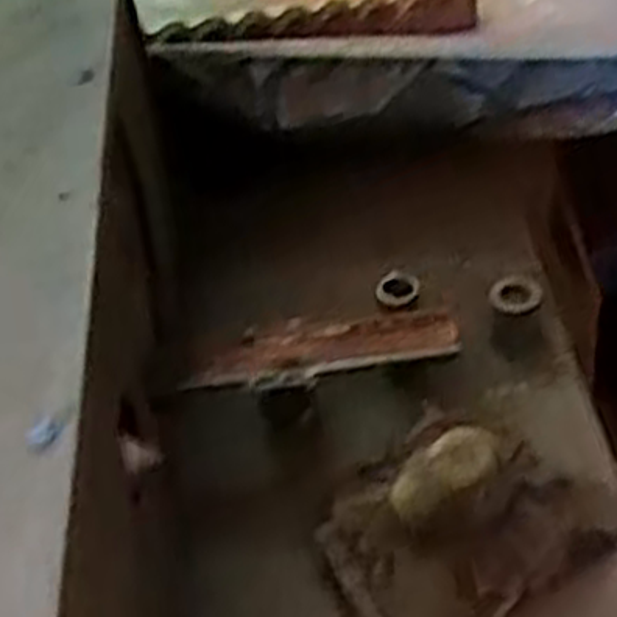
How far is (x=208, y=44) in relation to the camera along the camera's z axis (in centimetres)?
83.8

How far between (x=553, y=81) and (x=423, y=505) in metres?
0.365

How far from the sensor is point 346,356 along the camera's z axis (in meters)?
0.707

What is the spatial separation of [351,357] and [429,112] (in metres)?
0.272

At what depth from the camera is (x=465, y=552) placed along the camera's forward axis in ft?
2.063

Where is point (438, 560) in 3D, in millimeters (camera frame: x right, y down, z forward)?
(69, 132, 628)

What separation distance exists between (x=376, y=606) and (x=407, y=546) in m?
0.035

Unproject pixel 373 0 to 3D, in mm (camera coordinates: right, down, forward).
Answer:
(48, -229, 871)

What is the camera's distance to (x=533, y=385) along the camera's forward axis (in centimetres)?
74.0

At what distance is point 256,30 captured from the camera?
0.843 meters

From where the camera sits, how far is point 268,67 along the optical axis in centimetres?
82.8

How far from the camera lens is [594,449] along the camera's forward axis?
2.303ft

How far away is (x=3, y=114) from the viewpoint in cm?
64.2

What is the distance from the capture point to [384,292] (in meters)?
0.724

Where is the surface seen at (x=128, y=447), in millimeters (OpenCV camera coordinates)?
(-89, 69, 590)
